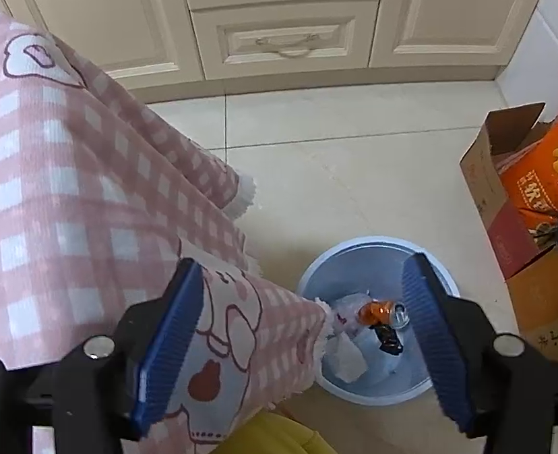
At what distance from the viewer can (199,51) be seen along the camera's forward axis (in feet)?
2.853

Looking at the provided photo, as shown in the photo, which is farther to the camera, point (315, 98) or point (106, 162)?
point (315, 98)

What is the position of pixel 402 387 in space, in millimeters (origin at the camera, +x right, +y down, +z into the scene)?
(200, 274, 639)

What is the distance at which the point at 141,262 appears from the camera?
0.157 metres

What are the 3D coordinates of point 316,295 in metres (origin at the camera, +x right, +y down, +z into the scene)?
(0.058, 0.110, 0.653)

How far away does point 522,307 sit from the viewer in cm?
75.3

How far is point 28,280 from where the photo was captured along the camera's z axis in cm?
12.0

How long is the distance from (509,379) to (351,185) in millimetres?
885

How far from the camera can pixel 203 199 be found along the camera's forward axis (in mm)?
300

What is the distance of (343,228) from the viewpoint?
89.8 cm

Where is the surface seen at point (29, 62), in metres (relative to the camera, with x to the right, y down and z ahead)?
(-0.122, -0.073, 0.162)

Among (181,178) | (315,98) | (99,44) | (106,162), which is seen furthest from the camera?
(315,98)

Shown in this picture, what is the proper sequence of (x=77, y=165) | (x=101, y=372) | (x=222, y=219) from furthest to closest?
(x=222, y=219), (x=77, y=165), (x=101, y=372)

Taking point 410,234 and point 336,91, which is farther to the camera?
point 336,91

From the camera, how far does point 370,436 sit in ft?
2.372

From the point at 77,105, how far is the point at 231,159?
2.660 feet

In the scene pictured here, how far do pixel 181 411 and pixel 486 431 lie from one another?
0.425 feet

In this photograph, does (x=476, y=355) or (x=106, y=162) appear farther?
(x=106, y=162)

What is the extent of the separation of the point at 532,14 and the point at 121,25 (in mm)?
974

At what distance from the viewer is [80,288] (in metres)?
0.127

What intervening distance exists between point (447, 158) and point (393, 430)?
0.641m

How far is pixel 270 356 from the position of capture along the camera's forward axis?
0.233m

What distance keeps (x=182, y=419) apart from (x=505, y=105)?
1.161 meters
